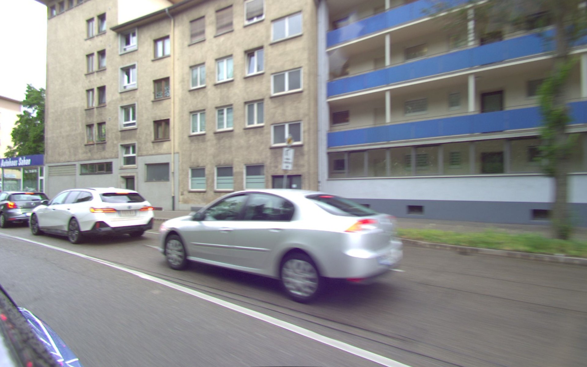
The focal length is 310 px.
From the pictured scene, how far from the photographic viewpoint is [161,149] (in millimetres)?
20656

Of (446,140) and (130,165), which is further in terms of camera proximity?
(130,165)

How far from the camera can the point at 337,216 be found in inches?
148

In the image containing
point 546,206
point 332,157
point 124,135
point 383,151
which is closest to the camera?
point 546,206

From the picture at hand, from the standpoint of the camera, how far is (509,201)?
37.7 ft

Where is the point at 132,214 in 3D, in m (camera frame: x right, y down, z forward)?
(-4.37, 0.87, 8.54)

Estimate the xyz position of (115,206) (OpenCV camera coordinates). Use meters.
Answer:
(-4.63, 0.62, 8.16)

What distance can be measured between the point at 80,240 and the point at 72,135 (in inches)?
866

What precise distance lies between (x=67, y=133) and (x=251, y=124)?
18.2m

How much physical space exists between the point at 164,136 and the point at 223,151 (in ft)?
18.6

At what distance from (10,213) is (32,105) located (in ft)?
109

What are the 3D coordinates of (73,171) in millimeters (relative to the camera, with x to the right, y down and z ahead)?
(-17988, -926, 25461)

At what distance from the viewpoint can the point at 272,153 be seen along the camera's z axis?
16.2 meters

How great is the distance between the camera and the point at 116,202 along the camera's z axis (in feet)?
27.0

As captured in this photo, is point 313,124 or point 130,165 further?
point 130,165

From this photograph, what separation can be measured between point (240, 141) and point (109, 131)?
12.4 meters

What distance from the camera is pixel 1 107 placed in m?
55.8

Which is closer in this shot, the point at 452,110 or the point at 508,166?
the point at 508,166

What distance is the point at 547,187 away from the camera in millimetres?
10846

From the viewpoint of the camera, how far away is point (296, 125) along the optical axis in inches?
617

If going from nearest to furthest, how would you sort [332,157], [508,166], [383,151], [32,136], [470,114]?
[508,166] < [470,114] < [383,151] < [332,157] < [32,136]

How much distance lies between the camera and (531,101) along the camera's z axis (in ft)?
39.9

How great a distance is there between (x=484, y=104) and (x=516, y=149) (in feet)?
8.14
